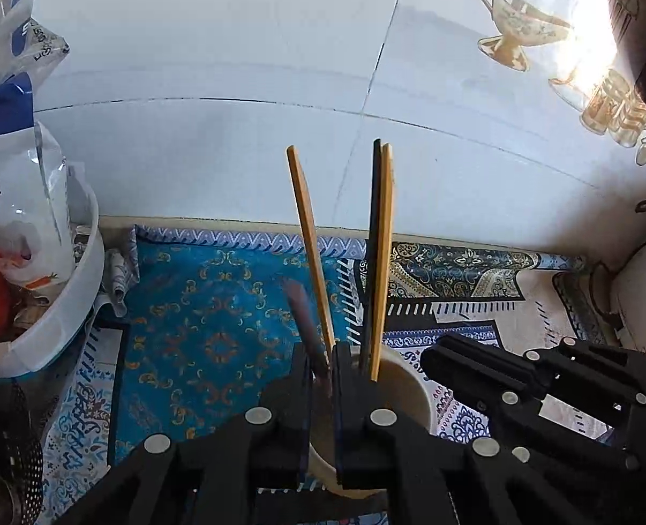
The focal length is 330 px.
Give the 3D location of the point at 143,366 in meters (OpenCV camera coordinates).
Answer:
(-0.160, 0.092, 0.252)

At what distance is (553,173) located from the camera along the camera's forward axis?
0.29m

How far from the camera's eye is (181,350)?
270mm

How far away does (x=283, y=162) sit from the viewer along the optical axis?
275mm

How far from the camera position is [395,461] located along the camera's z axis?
0.213ft

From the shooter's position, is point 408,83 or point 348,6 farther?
point 408,83

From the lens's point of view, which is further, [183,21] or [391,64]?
[391,64]

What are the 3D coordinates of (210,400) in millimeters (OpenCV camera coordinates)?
(-95, 116, 249)

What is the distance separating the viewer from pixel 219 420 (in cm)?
23.9

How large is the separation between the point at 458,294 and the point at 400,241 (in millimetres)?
106

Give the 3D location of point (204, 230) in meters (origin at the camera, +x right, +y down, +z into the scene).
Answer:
(-0.116, -0.032, 0.307)

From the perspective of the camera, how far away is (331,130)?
0.26m

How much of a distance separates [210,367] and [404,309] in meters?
0.21

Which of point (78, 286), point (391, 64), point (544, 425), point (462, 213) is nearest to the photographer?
point (544, 425)

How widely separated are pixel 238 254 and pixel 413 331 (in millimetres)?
203

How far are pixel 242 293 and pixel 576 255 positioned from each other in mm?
495

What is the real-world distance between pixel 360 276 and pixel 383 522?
255mm

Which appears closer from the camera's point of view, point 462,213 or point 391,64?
point 391,64

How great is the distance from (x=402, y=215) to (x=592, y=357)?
244mm

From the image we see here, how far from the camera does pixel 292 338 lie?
30.2cm

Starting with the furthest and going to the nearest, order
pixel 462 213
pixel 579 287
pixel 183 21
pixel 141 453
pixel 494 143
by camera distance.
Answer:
1. pixel 579 287
2. pixel 462 213
3. pixel 494 143
4. pixel 183 21
5. pixel 141 453

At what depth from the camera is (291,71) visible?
212 millimetres

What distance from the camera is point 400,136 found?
263 mm
